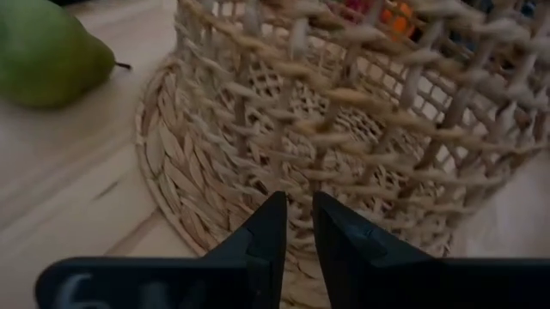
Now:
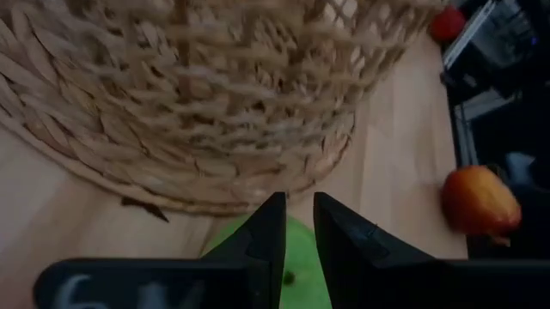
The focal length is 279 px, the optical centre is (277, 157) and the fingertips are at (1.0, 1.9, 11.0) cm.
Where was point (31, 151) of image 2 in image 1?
[180, 241]
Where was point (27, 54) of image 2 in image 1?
[188, 166]
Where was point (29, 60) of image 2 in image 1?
[189, 171]
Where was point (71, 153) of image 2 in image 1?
[207, 247]
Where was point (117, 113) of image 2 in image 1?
[241, 214]
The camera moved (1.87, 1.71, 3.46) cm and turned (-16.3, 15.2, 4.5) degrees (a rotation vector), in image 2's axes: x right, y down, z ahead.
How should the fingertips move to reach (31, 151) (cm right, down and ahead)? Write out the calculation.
Match in image 1: (180, 241)
Lens distortion: small
Corrected for the turn = (180, 241) rotated by (16.3, -15.2, -4.5) degrees = (99, 175)
Parallax in x = 99 - 31 = 68 px
Pixels from centre = 99 - 277 = -178 px
Depth = (focal length × move right - pixels from centre × move ahead) / parallax = (279 × 1.87 - (-178) × 3.46) / 68 = (521.73 - (-615.88)) / 68 = 1137.61 / 68 = 16.7 cm
Right of the camera ≈ -14.9 cm
Down from the camera ≈ -0.3 cm
Offset = (right, down, depth) - fingertips = (-14.9, -0.3, 16.7) - (1.0, 1.9, 11.0) = (-15.9, -2.2, 5.7) cm
Between the fingers? no
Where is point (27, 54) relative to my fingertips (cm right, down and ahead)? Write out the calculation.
Match in image 1: (188, 166)
Lens distortion: too large to triangulate
Estimated depth ≈ 17.5 cm
Right of the camera ≈ -15.9 cm
Down from the camera ≈ -6.5 cm
Offset = (right, down, depth) - fingertips = (-15.9, -6.5, 17.5) - (1.0, 1.9, 11.0) = (-16.9, -8.4, 6.5) cm
Between the fingers? no
